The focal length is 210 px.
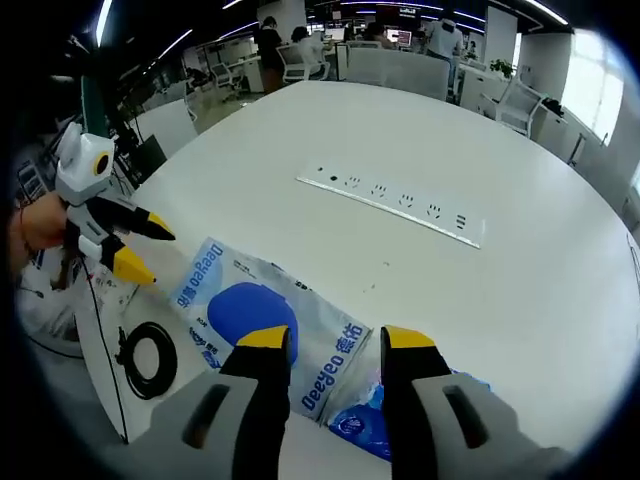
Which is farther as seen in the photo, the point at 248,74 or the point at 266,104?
the point at 248,74

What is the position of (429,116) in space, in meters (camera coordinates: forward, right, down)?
(0.467, 0.267, -0.317)

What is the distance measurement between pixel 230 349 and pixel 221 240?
0.487 ft

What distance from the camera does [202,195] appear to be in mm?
326

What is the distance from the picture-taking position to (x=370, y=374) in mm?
159

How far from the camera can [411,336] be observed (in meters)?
0.086

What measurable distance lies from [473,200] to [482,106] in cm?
224.4

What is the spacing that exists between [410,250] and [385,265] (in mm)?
37

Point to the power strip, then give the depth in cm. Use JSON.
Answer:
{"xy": [400, 205], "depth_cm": 27.6}

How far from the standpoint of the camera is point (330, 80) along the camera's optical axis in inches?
98.68

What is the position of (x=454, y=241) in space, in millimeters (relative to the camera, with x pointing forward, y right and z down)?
(236, 156, 11)

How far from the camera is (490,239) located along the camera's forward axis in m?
0.232

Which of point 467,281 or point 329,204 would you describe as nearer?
point 467,281

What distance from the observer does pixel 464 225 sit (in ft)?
0.817

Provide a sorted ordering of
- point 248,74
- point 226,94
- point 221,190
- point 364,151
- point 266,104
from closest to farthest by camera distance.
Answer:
point 221,190, point 364,151, point 266,104, point 248,74, point 226,94

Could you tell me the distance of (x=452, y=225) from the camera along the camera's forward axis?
9.88 inches

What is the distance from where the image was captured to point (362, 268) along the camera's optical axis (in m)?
0.226

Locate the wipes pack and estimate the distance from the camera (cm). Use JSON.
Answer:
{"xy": [260, 315], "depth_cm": 18.9}

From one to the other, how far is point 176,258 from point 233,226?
0.105m
